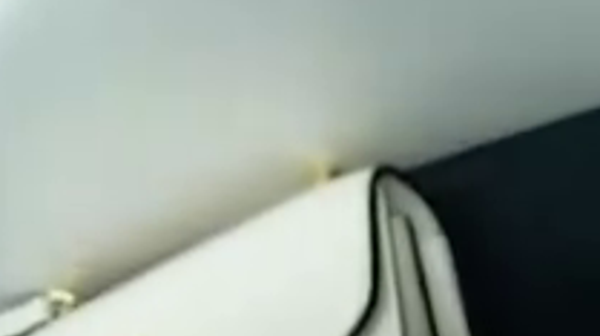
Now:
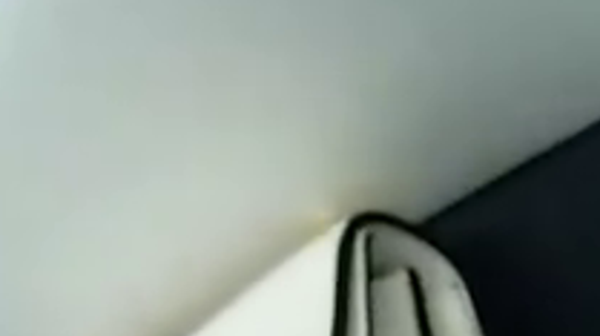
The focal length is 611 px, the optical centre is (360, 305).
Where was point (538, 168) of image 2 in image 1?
[497, 149]
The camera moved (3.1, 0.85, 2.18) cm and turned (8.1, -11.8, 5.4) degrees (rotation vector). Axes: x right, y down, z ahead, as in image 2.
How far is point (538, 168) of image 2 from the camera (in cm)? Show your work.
In image 1: (497, 149)
Lens distortion: too large to triangulate
Depth ≈ 16.9 cm
